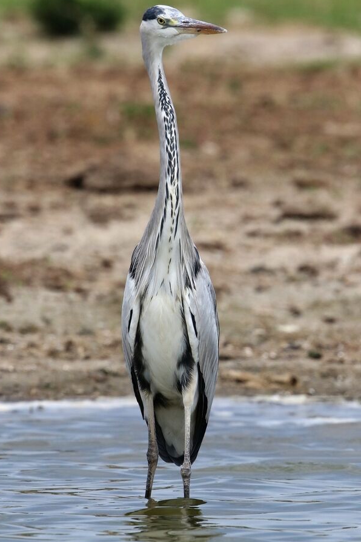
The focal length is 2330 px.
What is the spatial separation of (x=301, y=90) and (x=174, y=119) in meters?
19.9

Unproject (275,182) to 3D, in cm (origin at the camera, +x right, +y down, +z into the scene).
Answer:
(97, -90, 2374)

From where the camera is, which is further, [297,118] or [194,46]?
[194,46]

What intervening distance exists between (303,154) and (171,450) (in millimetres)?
13840

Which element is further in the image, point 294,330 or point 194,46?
point 194,46

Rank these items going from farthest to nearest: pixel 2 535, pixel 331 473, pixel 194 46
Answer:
1. pixel 194 46
2. pixel 331 473
3. pixel 2 535

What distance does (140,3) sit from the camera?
44377 mm

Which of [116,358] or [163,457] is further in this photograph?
[116,358]

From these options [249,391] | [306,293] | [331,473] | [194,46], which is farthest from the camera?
[194,46]

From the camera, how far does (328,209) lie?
21.9 metres

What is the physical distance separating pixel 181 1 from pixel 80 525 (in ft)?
111

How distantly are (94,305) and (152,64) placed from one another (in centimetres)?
667

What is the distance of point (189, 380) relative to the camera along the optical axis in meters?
11.2

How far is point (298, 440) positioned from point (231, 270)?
579cm

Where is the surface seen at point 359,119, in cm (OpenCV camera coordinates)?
(217, -184, 2828)

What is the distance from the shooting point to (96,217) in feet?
70.4

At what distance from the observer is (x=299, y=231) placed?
21.1 metres

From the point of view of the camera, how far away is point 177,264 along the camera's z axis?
11.0 m

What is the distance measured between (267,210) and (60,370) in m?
6.59

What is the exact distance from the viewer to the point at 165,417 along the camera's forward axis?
12.0m

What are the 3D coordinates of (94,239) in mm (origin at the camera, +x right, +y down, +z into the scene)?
(-760, -282, 20689)

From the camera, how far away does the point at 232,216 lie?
72.1 ft

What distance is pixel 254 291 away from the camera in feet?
62.0
